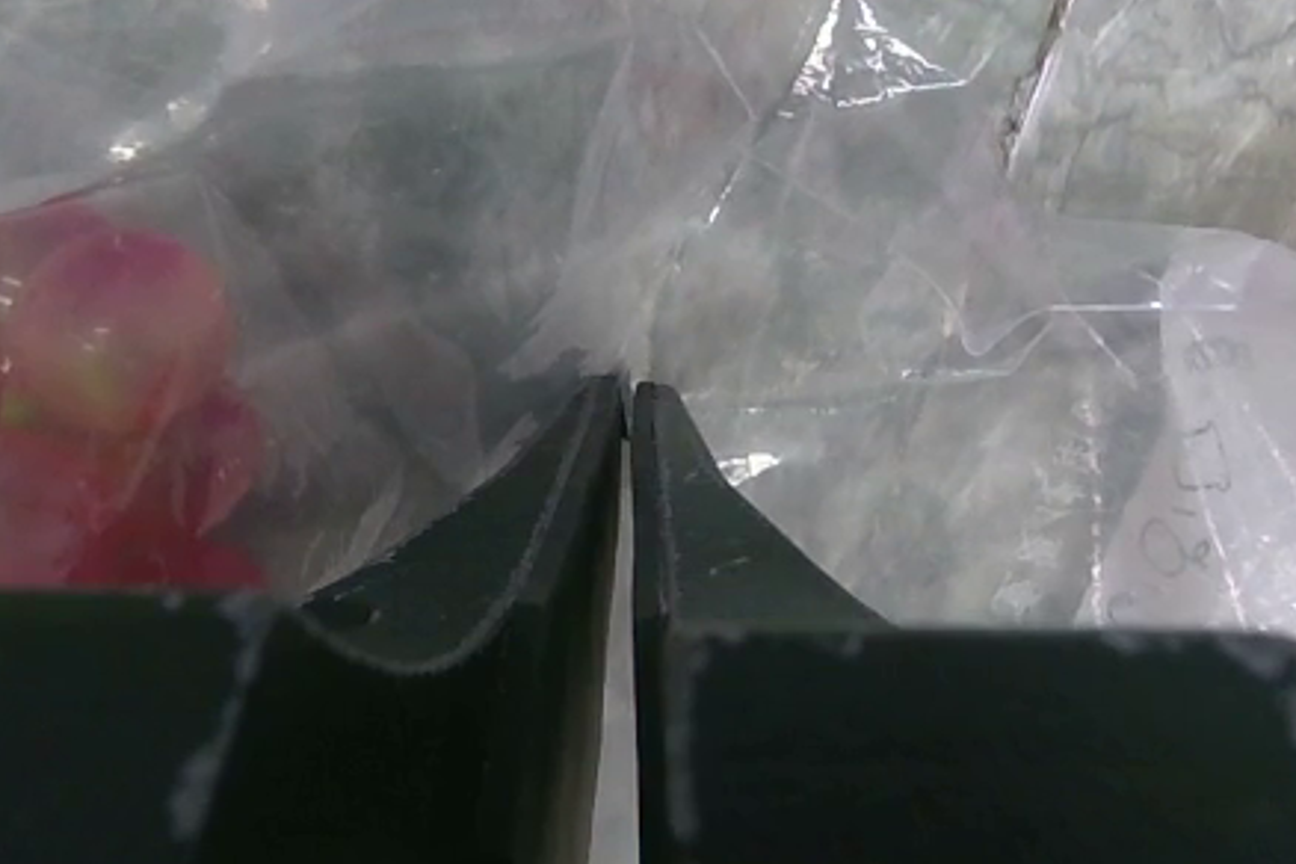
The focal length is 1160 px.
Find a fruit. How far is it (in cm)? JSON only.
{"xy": [119, 335], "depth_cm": 12.5}
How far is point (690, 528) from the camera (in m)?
0.095
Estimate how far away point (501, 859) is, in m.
0.062
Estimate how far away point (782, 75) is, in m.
0.155
